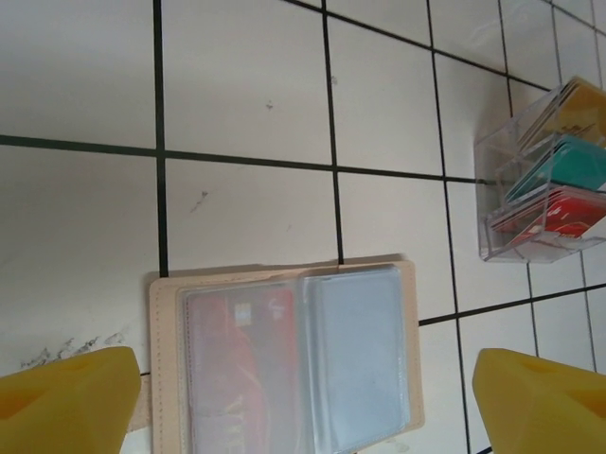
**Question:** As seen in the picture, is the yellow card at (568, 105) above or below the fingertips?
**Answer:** Above.

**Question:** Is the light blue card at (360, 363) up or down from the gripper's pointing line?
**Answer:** down

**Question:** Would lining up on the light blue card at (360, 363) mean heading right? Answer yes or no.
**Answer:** Yes.

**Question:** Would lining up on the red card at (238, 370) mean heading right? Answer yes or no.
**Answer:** No.

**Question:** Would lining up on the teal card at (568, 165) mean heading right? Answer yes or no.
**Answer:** Yes.

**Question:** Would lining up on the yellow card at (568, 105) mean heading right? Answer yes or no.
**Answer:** Yes.

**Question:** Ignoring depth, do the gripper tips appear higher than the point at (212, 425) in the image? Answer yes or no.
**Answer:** Yes.

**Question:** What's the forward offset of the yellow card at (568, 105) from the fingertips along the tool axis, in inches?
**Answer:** 7.5

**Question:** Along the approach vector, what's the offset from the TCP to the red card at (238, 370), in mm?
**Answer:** 59

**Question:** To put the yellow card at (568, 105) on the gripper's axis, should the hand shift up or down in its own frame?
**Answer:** up

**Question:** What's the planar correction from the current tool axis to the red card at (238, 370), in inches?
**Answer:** left 1.2, then down 2.6

